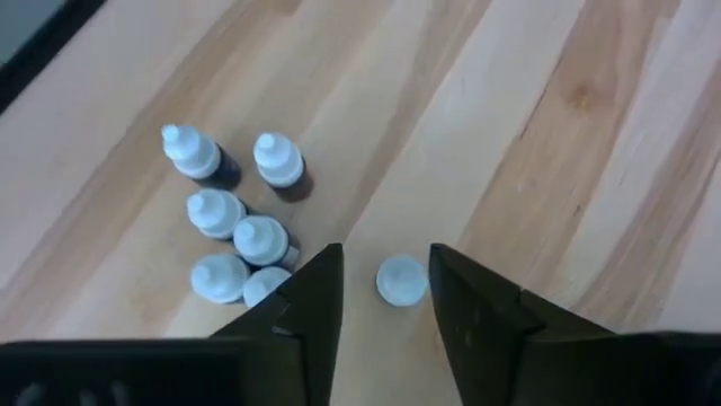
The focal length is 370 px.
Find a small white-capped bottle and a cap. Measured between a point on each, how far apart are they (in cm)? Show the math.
Small white-capped bottle: at (204, 162), depth ≈ 14.4 cm
Cap: at (401, 280), depth ≈ 14.9 cm
Offset in the image plane ≈ 9.1 cm
Depth offset = 14.9 - 14.4 = 0.5 cm
Distance = sqrt(offset in the image plane^2 + depth offset^2) = sqrt(9.1^2 + 0.5^2) = 9.1 cm
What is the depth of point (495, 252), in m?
0.162
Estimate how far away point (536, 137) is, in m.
0.176
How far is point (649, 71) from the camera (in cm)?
18.4
